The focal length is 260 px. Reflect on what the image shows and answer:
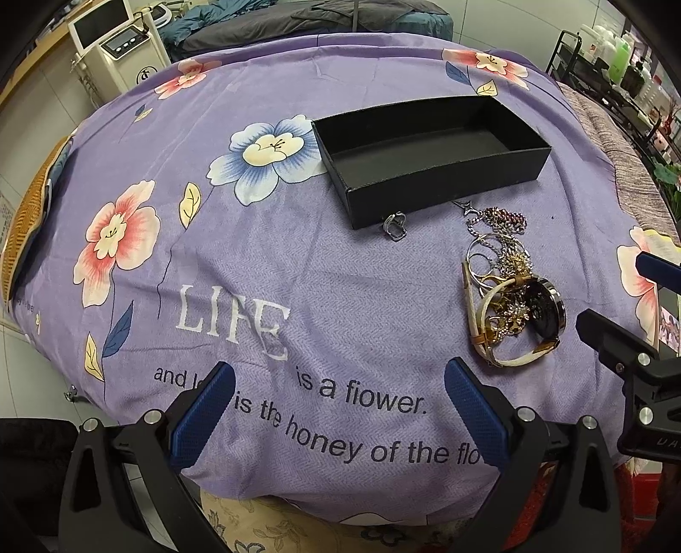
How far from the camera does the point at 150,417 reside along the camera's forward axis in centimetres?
6.2

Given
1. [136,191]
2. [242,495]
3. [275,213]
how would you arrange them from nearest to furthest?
[242,495] → [275,213] → [136,191]

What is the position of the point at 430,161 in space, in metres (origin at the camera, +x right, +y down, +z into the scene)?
(0.080, -0.113, 0.204)

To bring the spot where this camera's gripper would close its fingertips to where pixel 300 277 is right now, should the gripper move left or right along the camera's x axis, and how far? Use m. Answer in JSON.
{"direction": "left", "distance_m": 0.026}

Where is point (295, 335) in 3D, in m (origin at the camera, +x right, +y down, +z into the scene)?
(-0.027, 0.029, 0.153)

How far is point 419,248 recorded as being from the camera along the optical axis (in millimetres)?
173

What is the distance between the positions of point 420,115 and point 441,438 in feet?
0.851

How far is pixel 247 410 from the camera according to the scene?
147mm

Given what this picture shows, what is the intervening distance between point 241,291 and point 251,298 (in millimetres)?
10

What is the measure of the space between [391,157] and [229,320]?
19.0 centimetres

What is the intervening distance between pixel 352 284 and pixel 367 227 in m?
0.046

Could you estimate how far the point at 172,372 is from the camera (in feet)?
0.508

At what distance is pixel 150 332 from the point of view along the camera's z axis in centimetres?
16.6

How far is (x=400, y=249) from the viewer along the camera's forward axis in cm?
17.4

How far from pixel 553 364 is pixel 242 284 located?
22.0 centimetres

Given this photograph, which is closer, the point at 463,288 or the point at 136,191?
the point at 463,288

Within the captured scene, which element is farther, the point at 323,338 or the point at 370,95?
the point at 370,95

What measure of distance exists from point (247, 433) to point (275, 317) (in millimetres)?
80

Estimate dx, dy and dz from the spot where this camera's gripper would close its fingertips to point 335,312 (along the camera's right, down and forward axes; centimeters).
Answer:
(-0.2, -1.9, 3.2)

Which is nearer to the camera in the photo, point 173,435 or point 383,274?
point 173,435

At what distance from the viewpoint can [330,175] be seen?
19.4cm

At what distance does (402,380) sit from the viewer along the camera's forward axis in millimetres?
143

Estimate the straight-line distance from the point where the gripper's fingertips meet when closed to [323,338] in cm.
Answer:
2.6

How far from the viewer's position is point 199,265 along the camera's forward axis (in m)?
0.183

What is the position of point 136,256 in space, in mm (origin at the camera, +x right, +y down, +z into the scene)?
(-195, -30, 193)

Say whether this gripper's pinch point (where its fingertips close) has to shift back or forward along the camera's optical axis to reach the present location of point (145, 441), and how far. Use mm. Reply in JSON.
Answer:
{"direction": "back", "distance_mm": 79}

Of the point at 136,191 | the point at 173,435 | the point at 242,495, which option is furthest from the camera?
the point at 136,191
